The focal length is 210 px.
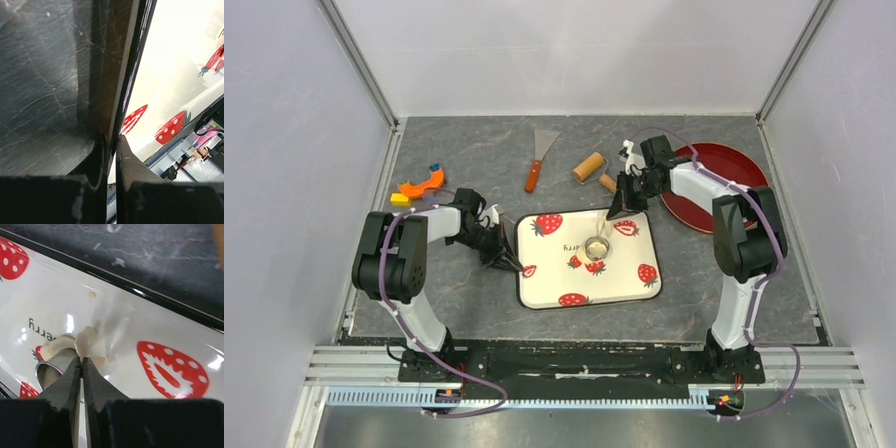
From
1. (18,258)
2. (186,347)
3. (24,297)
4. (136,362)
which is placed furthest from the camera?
(24,297)

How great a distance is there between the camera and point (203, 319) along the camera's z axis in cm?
14.1

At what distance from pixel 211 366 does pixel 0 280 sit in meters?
0.244

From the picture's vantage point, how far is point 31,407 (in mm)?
31

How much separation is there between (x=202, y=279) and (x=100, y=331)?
3.59 inches

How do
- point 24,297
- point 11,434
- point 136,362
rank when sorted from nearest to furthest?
point 11,434, point 136,362, point 24,297

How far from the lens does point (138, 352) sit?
7.03 inches

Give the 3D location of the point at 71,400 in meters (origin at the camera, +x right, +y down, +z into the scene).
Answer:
(-0.015, 0.023, 0.074)

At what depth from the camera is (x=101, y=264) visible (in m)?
0.167

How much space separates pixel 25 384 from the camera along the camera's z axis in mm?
327

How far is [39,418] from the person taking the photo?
3.2cm

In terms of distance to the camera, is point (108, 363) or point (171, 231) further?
point (108, 363)

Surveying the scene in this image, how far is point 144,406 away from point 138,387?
0.546 ft

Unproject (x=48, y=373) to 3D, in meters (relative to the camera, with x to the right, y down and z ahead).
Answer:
(-0.069, 0.041, 0.217)

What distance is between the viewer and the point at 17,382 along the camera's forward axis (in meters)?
0.340

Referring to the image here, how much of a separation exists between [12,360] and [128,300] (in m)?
0.242

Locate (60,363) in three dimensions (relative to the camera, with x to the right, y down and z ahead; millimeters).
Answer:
(-49, 26, 196)

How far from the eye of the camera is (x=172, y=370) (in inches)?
6.65

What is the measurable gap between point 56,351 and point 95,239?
12.5 cm

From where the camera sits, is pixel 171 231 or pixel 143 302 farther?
pixel 143 302

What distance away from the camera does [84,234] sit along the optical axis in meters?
0.163

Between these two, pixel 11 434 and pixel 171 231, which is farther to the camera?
pixel 171 231
